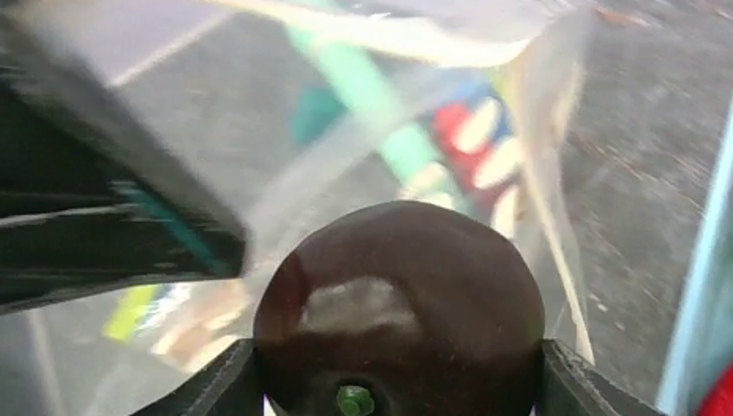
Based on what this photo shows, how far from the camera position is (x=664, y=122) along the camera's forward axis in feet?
1.283

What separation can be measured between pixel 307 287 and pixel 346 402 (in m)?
0.023

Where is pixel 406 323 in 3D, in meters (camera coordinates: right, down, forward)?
(0.008, 0.021, 0.124)

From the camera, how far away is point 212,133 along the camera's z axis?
20.17 inches

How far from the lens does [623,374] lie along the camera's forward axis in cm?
31.7

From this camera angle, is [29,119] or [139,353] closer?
[29,119]

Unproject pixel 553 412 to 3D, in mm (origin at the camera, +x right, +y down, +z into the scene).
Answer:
(35, 38, 122)

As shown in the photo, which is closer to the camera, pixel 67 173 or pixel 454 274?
pixel 454 274

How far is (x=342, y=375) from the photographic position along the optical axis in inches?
5.01

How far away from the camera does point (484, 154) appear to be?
38.2 cm

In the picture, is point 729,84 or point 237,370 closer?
point 237,370

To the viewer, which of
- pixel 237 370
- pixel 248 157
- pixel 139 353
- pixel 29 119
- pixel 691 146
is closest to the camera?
pixel 237 370

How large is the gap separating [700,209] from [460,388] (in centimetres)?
28.1

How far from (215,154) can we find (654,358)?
0.325 meters

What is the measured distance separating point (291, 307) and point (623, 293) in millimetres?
256

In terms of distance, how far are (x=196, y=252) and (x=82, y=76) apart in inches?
1.95

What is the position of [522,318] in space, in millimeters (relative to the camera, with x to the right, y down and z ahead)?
(31, 22, 131)

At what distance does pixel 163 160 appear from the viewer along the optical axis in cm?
16.7

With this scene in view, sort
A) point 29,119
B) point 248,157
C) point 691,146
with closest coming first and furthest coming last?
point 29,119 < point 691,146 < point 248,157

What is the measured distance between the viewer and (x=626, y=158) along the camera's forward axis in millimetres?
385

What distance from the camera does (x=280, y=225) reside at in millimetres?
434

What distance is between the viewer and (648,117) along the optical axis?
396 millimetres

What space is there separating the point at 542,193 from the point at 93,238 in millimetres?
268
